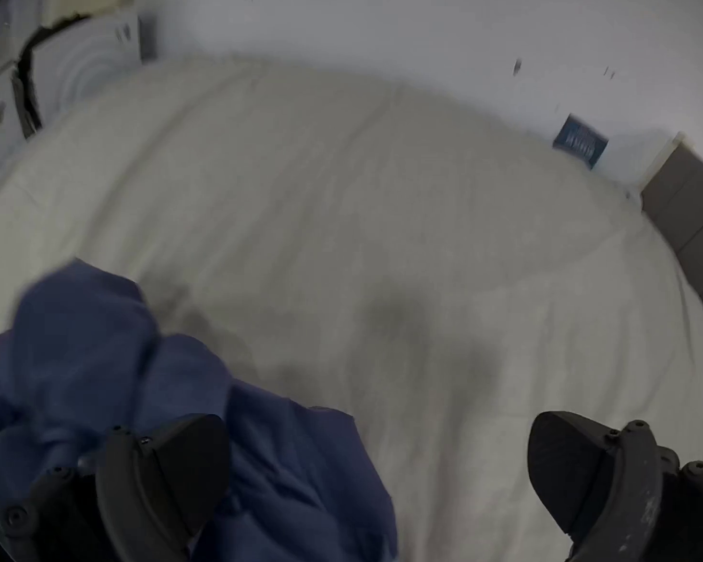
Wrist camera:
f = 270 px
Determine whether pixel column 452, row 134 or pixel column 606, row 299 is closer to the camera.
pixel column 606, row 299

How far does the camera sit from pixel column 560, row 94?
roughly 0.561m

I need to know if pixel column 247, row 179 is closer than 0.6m to the camera. Reply YES or NO.
YES

Next, the distance between pixel column 472, row 456 and pixel column 560, row 94.
roughly 1.019m

How much distance separates the camera from pixel column 472, row 456?
roughly 0.171m

